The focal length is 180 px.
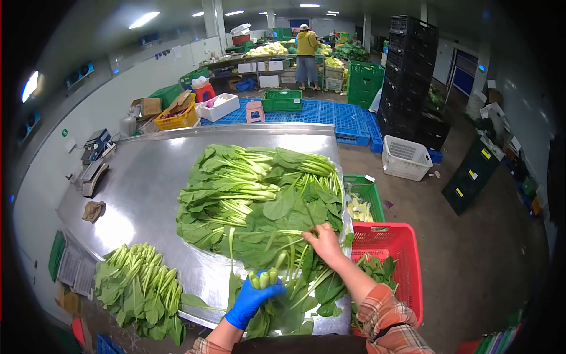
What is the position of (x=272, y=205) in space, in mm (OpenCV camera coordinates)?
(-40, 77, 557)

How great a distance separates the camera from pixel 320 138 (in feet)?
3.415

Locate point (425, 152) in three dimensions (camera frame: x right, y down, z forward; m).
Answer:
(1.709, -0.343, 1.716)

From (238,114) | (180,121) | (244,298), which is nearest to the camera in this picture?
(244,298)

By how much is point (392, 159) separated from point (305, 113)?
1.452 m

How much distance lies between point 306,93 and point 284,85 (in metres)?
0.737

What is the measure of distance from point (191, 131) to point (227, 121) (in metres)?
1.520

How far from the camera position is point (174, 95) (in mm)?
2245

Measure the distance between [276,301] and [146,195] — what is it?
908 mm

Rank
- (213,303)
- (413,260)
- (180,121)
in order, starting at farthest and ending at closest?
(180,121), (413,260), (213,303)

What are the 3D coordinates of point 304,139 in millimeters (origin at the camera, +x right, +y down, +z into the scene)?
(111, -237, 1031)

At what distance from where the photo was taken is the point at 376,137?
7.051 ft

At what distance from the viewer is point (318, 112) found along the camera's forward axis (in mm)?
2610

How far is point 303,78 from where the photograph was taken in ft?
11.176

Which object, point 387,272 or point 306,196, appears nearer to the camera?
point 306,196

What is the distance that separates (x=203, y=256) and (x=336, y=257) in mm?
461

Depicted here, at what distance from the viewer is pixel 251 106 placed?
2397 mm

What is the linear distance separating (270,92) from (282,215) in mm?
2783

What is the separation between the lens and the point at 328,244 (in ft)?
1.398

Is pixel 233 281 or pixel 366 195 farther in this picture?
pixel 366 195

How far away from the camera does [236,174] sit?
0.605 metres

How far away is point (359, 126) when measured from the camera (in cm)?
232.9

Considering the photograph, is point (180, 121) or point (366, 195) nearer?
point (366, 195)
